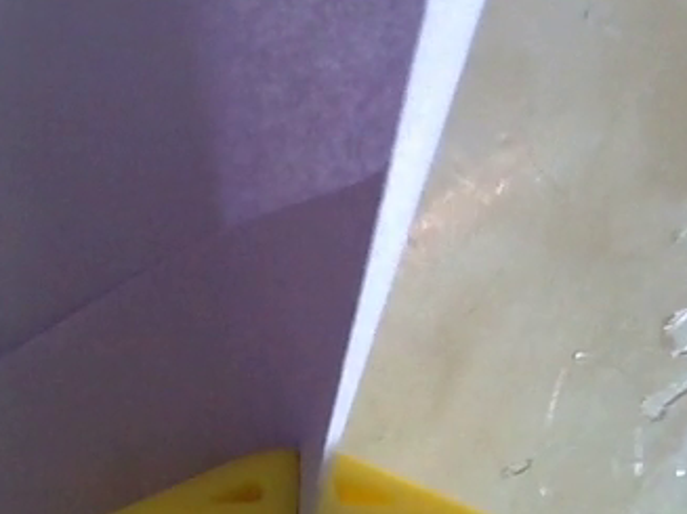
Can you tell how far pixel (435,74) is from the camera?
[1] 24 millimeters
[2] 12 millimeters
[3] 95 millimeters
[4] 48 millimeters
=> [3]
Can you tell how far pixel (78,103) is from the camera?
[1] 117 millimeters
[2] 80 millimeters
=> [2]
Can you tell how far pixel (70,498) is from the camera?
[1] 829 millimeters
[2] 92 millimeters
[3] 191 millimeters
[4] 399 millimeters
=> [2]
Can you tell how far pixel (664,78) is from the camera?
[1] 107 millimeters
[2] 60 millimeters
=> [1]
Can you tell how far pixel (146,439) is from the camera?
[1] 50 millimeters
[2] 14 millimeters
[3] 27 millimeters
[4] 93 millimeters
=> [4]
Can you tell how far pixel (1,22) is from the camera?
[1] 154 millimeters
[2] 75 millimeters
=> [2]
